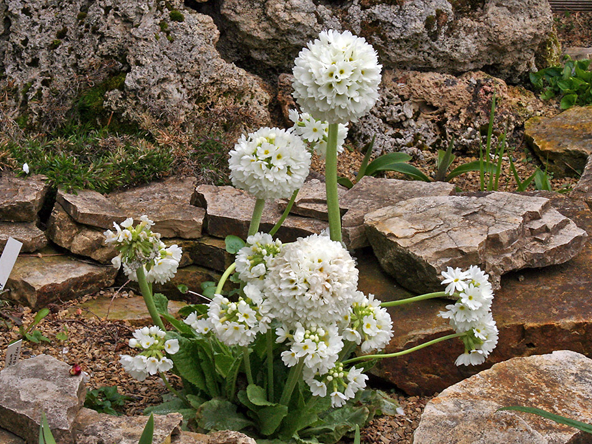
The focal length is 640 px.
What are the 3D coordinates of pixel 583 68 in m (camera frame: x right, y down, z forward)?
(2.61, -1.39, 5.89)

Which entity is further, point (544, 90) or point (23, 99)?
point (544, 90)

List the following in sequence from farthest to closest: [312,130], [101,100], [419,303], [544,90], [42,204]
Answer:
[544,90] → [101,100] → [42,204] → [419,303] → [312,130]

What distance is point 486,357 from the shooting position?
3.13 m

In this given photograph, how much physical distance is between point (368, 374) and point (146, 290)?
132cm

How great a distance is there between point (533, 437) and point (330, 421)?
0.77 metres

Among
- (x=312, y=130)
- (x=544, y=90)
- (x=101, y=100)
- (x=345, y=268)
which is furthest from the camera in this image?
(x=544, y=90)

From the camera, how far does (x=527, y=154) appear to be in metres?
5.53

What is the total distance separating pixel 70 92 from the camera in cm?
471

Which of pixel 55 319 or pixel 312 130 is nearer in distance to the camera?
pixel 312 130

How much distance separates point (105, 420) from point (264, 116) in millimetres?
3246

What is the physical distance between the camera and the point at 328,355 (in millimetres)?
1961

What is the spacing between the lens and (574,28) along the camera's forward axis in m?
7.49

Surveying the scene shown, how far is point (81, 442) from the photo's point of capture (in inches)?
84.9

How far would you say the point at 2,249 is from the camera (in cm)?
377

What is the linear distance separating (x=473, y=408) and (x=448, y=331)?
647 mm

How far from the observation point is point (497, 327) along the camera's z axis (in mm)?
3152

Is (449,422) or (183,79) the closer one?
(449,422)

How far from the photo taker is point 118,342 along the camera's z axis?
11.2 feet

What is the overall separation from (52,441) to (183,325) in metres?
0.84

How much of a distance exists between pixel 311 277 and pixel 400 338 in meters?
1.41

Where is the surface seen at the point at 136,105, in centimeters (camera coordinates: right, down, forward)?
(-118, -87, 476)

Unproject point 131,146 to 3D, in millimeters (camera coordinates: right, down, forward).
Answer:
(-1135, -525, 4442)
